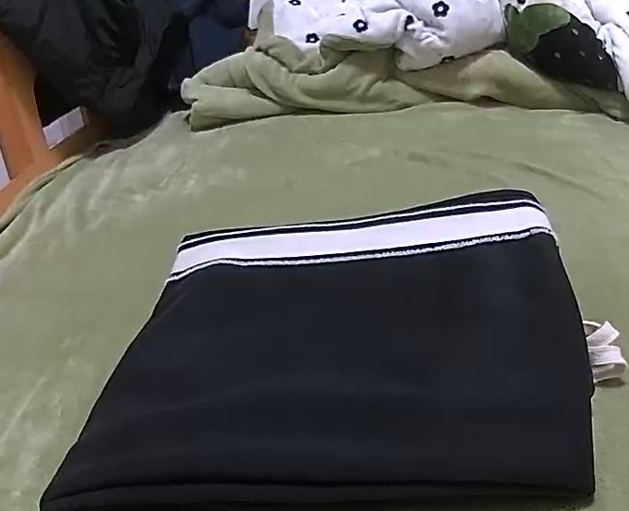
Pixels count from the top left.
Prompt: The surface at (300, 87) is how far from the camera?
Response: 939 mm

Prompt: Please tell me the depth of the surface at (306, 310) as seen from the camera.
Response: 388 mm

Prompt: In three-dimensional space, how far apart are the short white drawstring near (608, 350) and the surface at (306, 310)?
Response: 203 mm

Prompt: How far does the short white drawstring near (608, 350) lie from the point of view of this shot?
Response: 324 mm

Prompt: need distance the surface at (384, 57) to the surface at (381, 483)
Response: 767 mm

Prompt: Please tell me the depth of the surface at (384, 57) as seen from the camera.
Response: 895 mm

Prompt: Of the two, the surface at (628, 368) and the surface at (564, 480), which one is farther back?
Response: The surface at (628, 368)

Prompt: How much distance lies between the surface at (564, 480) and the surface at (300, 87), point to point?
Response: 809 mm

